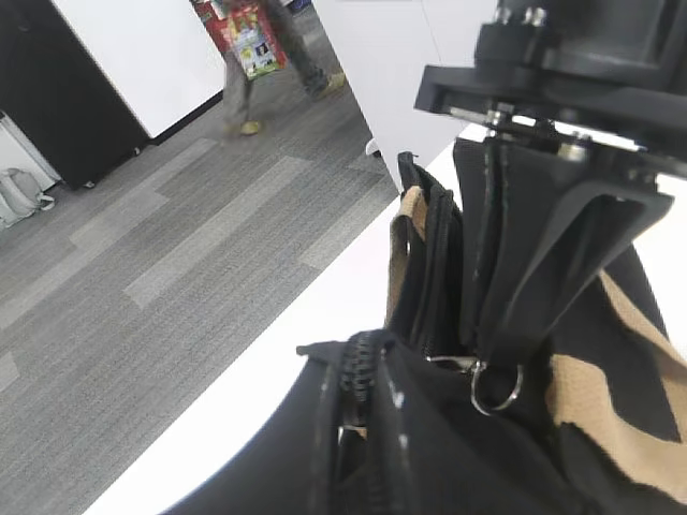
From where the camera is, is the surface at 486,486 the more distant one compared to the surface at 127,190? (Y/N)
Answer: N.
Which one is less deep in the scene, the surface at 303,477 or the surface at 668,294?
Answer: The surface at 303,477 is closest.
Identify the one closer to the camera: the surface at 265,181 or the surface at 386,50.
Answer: It looks like the surface at 386,50 is nearer.
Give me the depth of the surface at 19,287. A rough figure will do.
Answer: That's 254cm.
